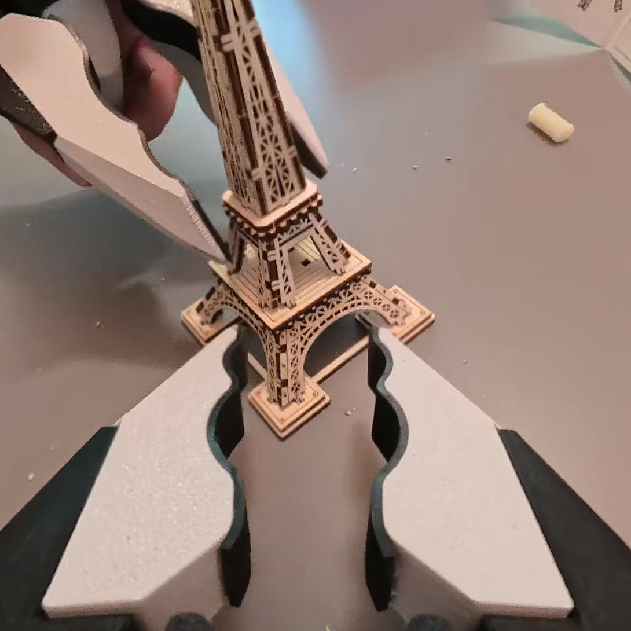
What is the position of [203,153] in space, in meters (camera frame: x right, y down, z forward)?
(-0.072, -0.099, 0.310)

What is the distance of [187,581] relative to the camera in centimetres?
6.1

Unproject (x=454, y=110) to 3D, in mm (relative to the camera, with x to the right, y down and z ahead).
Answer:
(83, -119, 299)

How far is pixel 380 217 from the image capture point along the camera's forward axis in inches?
9.85

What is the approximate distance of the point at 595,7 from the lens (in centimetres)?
31.3

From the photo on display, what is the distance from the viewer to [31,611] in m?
0.056

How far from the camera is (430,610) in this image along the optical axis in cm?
6.3

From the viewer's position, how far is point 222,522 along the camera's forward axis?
0.069 metres

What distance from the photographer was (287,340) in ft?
0.559

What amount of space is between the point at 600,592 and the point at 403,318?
0.144m

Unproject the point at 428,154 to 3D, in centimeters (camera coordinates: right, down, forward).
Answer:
(6.3, -8.7, 27.7)

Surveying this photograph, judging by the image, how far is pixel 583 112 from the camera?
281mm

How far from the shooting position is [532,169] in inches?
10.12
